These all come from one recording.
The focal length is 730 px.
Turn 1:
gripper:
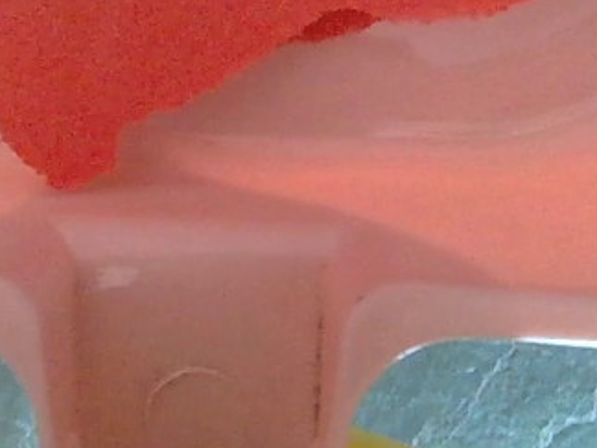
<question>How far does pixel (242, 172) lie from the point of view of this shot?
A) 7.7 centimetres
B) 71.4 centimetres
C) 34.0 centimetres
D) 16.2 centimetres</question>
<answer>A)</answer>
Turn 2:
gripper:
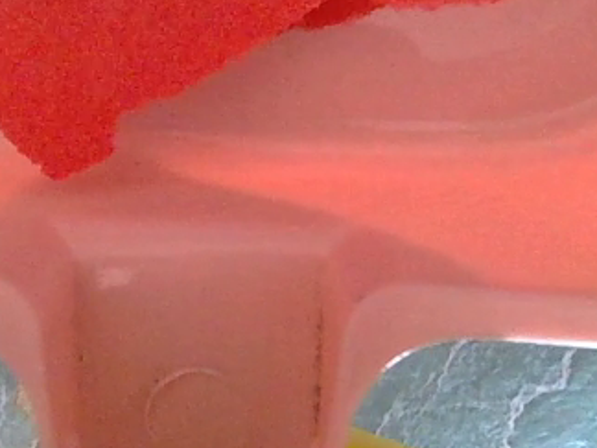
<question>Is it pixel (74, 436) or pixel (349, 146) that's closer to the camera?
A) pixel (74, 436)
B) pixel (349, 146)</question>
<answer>A)</answer>
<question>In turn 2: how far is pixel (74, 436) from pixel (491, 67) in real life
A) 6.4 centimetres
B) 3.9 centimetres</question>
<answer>A)</answer>
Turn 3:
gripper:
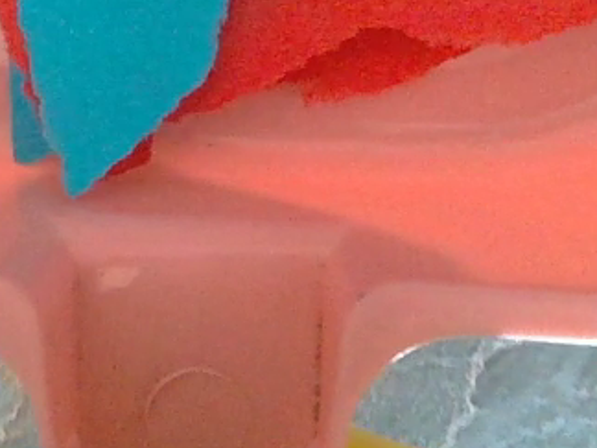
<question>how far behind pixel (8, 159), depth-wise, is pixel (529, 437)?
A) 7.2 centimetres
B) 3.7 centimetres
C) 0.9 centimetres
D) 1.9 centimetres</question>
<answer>A)</answer>
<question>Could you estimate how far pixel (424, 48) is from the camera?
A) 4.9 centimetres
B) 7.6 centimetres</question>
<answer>B)</answer>
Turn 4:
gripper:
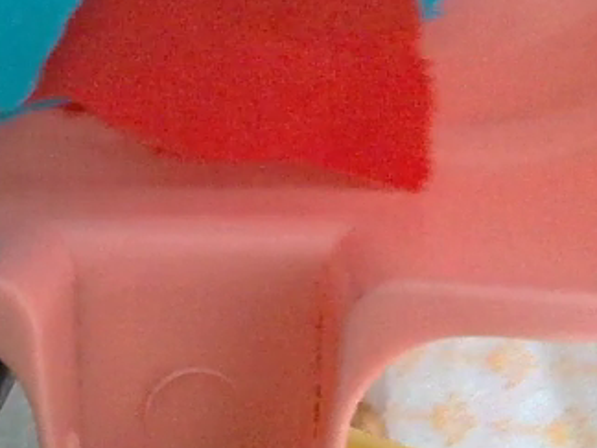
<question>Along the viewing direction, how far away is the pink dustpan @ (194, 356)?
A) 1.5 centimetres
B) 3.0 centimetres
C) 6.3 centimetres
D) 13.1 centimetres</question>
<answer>C)</answer>
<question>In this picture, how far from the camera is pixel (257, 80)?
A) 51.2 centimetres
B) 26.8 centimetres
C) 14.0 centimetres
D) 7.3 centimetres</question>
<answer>D)</answer>
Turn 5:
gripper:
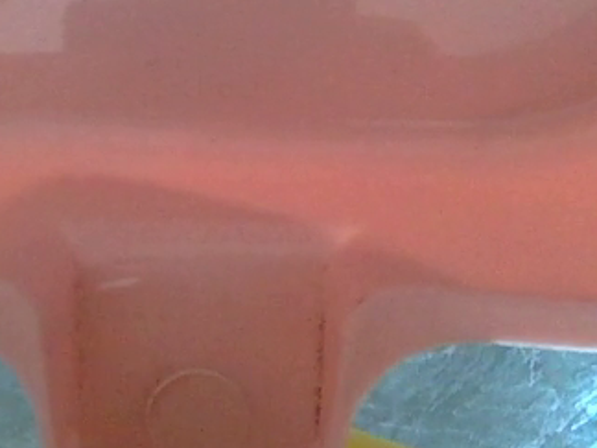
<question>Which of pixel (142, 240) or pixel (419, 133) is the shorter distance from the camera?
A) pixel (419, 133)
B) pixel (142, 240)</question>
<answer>B)</answer>
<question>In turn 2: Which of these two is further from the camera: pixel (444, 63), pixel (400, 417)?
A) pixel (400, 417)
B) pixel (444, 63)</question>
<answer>A)</answer>
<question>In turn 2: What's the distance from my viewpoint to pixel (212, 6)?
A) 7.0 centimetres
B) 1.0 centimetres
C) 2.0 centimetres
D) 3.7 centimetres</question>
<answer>A)</answer>
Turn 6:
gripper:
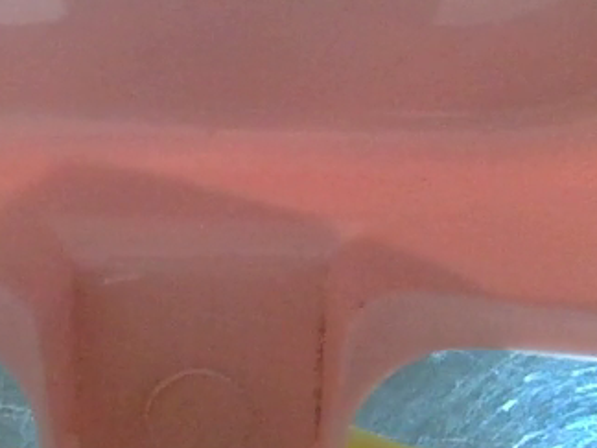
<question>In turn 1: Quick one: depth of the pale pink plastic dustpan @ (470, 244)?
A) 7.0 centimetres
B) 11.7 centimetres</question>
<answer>A)</answer>
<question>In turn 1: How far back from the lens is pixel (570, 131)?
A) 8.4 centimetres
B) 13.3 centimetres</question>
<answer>A)</answer>
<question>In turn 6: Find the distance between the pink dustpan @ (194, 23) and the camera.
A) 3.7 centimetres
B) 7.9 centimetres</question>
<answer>B)</answer>
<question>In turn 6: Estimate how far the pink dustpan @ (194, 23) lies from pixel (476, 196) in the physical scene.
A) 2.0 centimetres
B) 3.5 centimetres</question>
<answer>B)</answer>
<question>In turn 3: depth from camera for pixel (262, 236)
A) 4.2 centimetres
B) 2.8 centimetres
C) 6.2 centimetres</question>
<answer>C)</answer>
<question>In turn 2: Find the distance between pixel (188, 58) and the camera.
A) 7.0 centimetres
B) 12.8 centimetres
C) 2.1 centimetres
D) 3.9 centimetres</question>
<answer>A)</answer>
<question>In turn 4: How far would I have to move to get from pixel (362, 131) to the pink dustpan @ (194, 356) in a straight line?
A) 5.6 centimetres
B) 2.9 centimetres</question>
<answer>B)</answer>
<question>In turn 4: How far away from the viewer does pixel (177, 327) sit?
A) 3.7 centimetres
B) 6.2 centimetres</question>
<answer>B)</answer>
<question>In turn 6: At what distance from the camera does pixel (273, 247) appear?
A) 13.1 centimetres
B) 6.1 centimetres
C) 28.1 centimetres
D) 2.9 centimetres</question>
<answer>B)</answer>
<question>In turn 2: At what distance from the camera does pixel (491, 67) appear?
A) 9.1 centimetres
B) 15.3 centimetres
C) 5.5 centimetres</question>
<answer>A)</answer>
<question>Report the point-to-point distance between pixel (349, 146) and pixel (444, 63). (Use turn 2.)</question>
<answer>1.6 centimetres.</answer>
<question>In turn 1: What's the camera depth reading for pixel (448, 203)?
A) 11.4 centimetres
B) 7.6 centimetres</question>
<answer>B)</answer>
